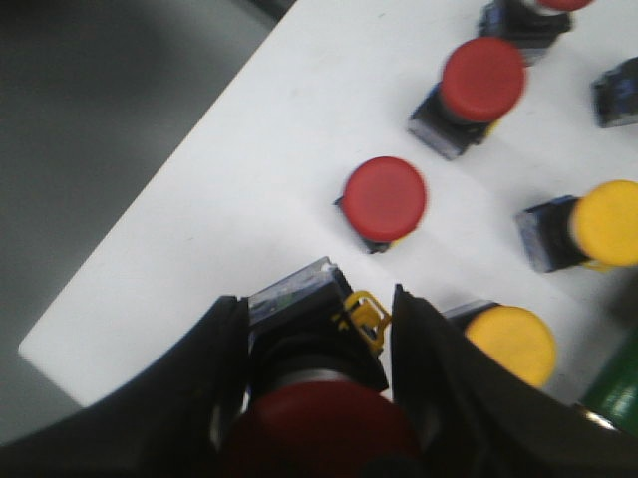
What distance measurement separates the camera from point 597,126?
29.3 cm

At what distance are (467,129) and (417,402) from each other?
0.18 m

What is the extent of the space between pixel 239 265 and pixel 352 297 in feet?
0.53

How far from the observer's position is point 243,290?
0.941 ft

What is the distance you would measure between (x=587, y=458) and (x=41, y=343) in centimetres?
30.1

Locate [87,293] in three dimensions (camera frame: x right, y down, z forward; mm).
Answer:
(-136, 45, 288)

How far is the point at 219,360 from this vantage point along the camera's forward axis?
0.296ft

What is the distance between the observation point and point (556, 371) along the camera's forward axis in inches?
10.97

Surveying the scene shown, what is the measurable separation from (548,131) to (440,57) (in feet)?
0.26

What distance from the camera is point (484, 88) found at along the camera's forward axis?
22.0 cm

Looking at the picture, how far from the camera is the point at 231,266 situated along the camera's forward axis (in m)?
0.29

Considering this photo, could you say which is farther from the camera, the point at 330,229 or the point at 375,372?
the point at 330,229

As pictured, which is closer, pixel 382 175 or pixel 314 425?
pixel 314 425

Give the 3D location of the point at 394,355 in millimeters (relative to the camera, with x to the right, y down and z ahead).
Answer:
(19, 36, 126)

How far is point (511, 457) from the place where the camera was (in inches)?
2.54

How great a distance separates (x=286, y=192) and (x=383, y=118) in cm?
7.4

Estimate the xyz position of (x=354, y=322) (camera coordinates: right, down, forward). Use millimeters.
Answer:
(9, 26, 121)

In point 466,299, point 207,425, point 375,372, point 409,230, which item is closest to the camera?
point 207,425

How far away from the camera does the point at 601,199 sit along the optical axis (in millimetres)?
215

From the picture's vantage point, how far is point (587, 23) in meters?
0.30

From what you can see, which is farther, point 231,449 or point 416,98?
point 416,98

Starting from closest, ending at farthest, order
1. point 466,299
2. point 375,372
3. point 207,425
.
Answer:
point 207,425
point 375,372
point 466,299

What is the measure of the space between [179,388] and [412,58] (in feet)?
0.88
